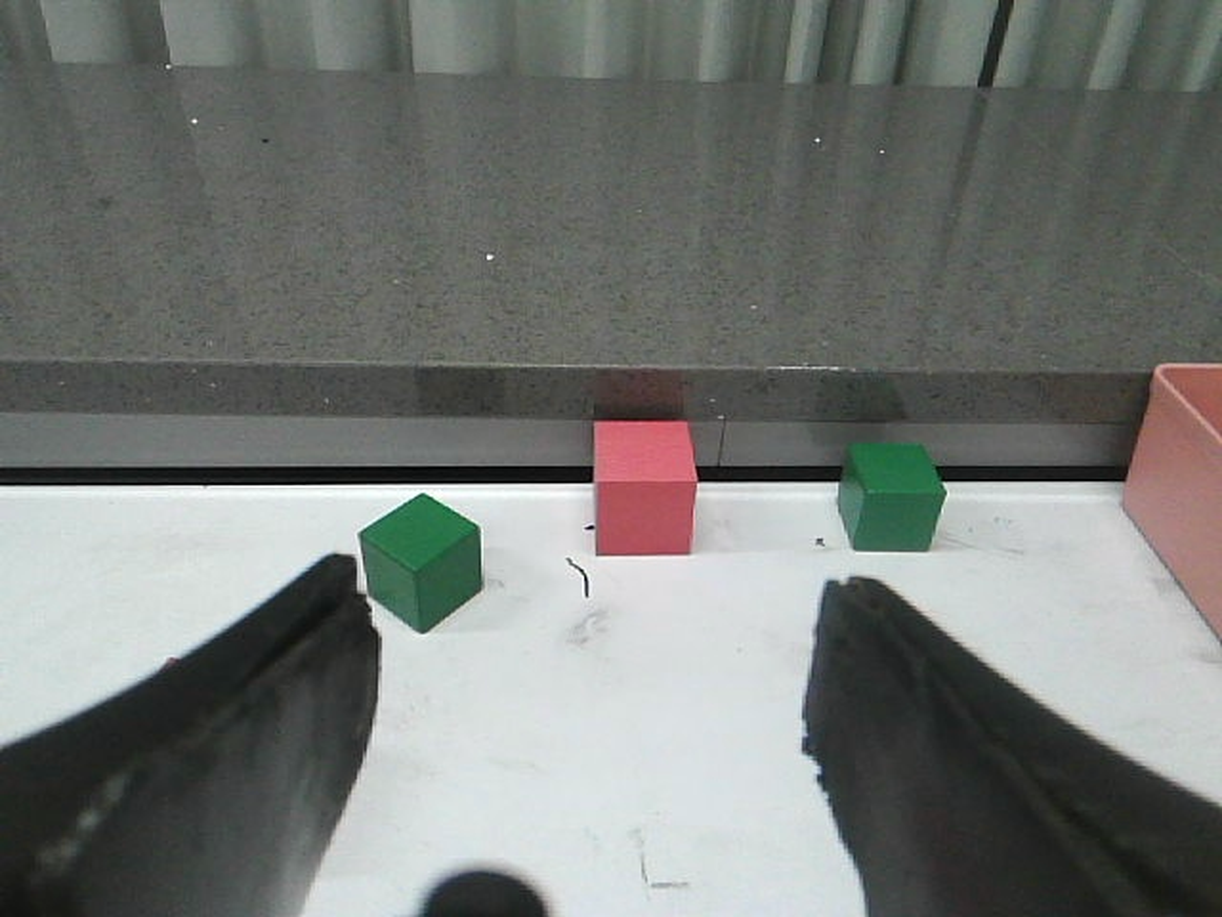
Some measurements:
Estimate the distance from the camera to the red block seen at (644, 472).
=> That's 546 millimeters.
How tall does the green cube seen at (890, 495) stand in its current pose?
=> It's 48 millimeters tall.
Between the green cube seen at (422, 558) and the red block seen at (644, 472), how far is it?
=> approx 135 millimeters
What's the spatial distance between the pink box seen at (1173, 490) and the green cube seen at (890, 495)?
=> Around 169 millimeters.
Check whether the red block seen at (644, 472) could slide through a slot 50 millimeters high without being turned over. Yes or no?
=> no
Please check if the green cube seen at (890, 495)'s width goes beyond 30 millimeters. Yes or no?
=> yes
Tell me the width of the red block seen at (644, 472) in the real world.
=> The red block seen at (644, 472): about 59 millimeters.
